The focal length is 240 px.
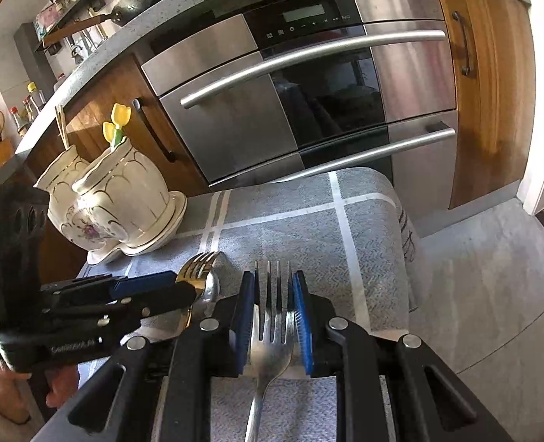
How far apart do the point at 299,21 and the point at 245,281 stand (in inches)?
15.76

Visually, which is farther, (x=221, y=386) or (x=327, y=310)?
(x=221, y=386)

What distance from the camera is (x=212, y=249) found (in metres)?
0.21

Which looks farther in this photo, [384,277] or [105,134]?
[105,134]

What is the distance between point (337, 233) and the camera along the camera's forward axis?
17.4cm

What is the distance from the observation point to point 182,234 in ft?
0.82

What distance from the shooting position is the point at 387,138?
1.418 ft

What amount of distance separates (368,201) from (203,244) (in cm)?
15.5

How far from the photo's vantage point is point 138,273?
0.23 metres

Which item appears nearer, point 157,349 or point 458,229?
point 157,349

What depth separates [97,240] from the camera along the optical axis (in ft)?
0.75

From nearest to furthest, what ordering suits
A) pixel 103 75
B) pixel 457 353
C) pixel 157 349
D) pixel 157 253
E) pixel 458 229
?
1. pixel 157 349
2. pixel 157 253
3. pixel 103 75
4. pixel 457 353
5. pixel 458 229

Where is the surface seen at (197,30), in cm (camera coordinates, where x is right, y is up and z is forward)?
(-12.4, 31.5, 28.8)

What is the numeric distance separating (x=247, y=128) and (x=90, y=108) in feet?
1.10

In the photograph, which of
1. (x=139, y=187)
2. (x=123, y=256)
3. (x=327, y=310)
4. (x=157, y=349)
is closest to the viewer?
(x=157, y=349)

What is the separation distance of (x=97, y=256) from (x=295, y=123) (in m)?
0.39

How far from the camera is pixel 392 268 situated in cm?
13.8

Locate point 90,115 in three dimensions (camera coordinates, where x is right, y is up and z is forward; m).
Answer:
(-0.373, 0.217, 0.350)

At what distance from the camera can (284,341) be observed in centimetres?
12.1

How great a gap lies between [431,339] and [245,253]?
0.60 metres

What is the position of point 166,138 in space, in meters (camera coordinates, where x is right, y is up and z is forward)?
(-0.203, 0.160, 0.411)

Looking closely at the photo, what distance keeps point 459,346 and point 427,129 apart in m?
0.55

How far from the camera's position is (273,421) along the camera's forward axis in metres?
0.10
